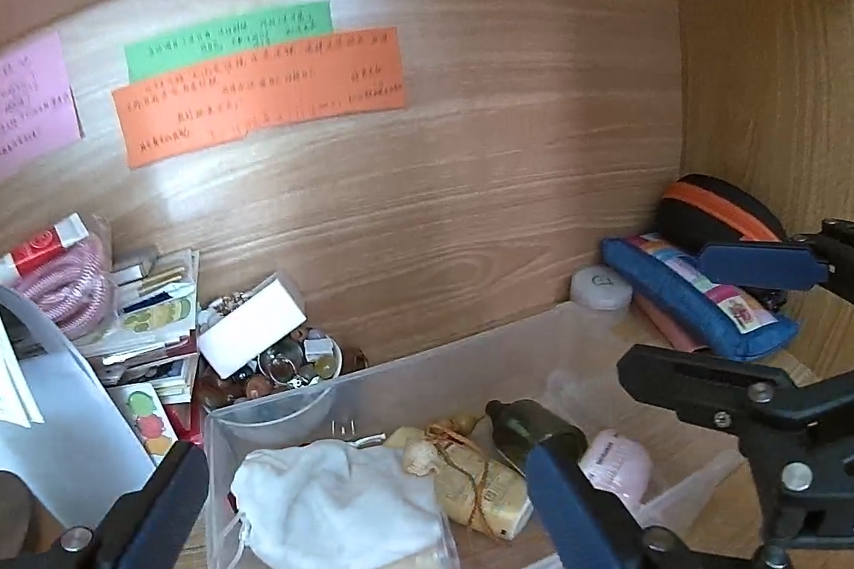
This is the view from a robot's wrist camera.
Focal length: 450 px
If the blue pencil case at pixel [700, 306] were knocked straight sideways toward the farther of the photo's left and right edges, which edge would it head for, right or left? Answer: Left
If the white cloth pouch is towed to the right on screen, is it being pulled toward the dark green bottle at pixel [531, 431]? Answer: Yes
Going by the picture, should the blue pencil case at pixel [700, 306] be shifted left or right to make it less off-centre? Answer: Left
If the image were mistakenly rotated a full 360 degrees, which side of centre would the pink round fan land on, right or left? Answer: Right
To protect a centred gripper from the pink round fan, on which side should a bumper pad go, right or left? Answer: Right
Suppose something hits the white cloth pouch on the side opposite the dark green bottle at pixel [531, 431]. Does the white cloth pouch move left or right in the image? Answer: Right
